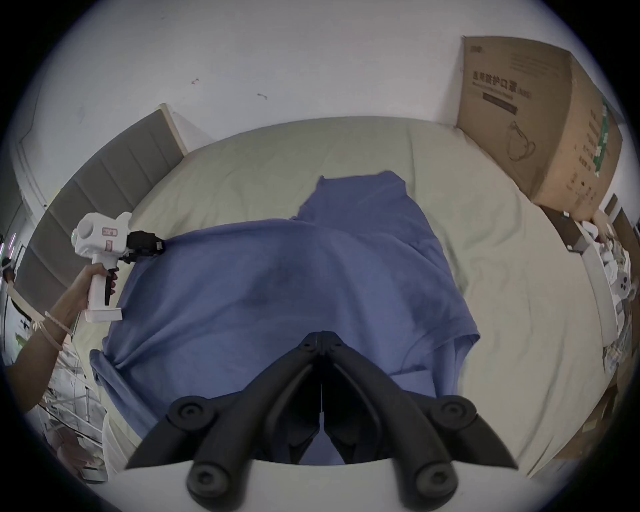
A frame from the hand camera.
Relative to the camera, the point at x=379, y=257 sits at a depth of 22 cm.
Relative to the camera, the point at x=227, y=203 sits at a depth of 38 cm.
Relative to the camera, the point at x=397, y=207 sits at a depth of 28 cm.
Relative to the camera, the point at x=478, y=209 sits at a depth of 27 cm.
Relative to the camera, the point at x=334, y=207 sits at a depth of 31 cm.
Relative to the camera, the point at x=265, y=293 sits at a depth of 22 cm.
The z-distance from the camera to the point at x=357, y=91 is 61 cm.
